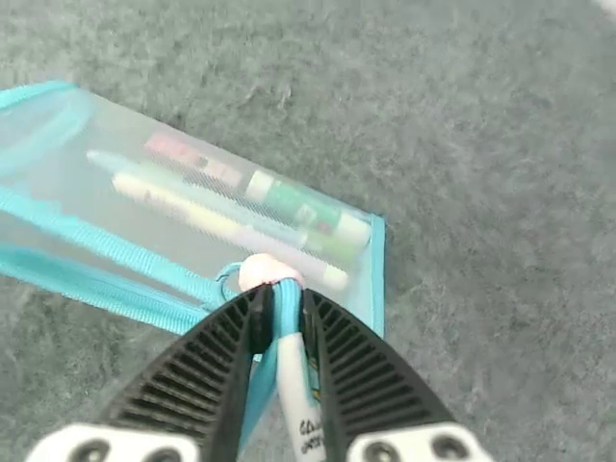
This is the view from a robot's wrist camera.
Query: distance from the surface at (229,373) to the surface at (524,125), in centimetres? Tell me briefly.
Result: Roughly 30.9 centimetres in a straight line.
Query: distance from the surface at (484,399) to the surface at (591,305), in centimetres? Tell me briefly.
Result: Roughly 10.8 centimetres in a straight line.
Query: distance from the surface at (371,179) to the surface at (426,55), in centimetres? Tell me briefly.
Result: Roughly 10.3 centimetres in a straight line.
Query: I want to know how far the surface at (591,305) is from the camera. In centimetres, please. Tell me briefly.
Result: About 32.0 centimetres from the camera.
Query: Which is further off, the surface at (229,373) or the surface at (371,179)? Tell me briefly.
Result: The surface at (371,179), it's more distant.
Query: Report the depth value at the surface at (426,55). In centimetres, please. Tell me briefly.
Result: I'd estimate 31.8 centimetres.
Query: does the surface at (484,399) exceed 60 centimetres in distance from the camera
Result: No.
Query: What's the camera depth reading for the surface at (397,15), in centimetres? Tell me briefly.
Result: Estimated at 31.7 centimetres.
